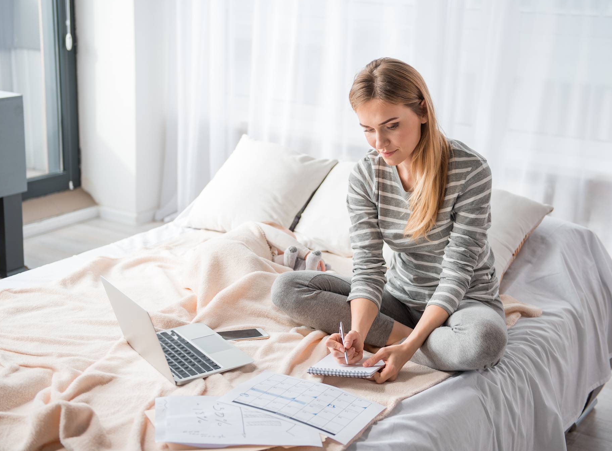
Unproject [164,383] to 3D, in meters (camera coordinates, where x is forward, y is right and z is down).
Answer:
(1.33, -0.30, 0.34)

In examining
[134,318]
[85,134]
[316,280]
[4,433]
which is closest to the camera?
[4,433]

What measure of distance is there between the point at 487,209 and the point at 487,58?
3.78 ft

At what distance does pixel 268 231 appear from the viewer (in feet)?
6.86

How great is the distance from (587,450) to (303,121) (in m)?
1.86

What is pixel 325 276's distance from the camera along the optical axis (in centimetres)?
172

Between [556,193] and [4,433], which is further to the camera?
[556,193]

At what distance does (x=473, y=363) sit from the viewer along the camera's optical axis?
142 cm

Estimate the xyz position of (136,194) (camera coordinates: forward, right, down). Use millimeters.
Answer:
(3462, -941, -170)

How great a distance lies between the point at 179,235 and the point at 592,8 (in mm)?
1751

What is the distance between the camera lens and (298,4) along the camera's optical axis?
2.87 m

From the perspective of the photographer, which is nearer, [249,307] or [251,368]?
[251,368]

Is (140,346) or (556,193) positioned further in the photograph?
(556,193)

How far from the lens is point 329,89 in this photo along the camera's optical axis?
9.45 ft

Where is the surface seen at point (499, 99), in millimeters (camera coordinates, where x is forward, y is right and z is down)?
(2474, 766, -499)

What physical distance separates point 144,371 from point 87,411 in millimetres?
230

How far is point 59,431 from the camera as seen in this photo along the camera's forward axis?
3.68 ft

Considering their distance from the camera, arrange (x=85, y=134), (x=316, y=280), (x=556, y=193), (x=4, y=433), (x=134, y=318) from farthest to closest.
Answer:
(x=85, y=134)
(x=556, y=193)
(x=316, y=280)
(x=134, y=318)
(x=4, y=433)

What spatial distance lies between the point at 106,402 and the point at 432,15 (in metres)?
1.98

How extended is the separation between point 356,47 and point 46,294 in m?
1.71

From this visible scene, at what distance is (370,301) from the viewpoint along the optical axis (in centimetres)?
157

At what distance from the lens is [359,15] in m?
2.75

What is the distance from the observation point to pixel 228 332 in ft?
5.23
